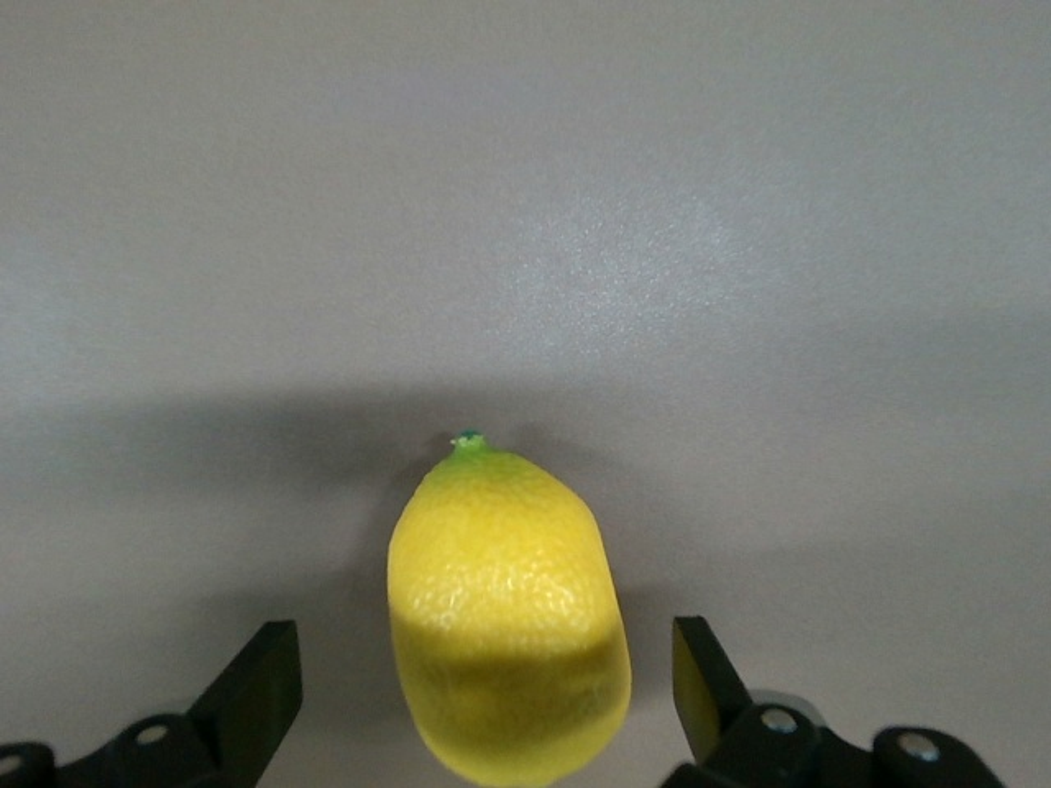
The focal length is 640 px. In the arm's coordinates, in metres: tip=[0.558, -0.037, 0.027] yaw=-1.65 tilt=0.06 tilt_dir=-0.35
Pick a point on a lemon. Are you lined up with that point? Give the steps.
Lemon: at (506, 616)
Going straight down, the gripper lands at: (487, 627)
Error right in the image ≈ 0.006 m
Error up in the image ≈ 0.015 m
Image right, in the arm's axes = (cos(yaw), sin(yaw)) = (cos(-1.65), sin(-1.65)) = (-0.079, -0.997)
Image up, in the arm's axes = (-sin(yaw), cos(yaw)) = (0.997, -0.079)
Move = error right · image right + error up · image up = 0.006 · (-0.079, -0.997) + 0.015 · (0.997, -0.079) = (0.014, -0.007) m
Target = tip + move = (0.558, -0.037) + (0.014, -0.007) = (0.572, -0.044) m
Length of the move = √(0.014² + (-0.007)²) = 0.016 m
Lined up (within 0.02 m)? 0.016 < 0.02, so yes
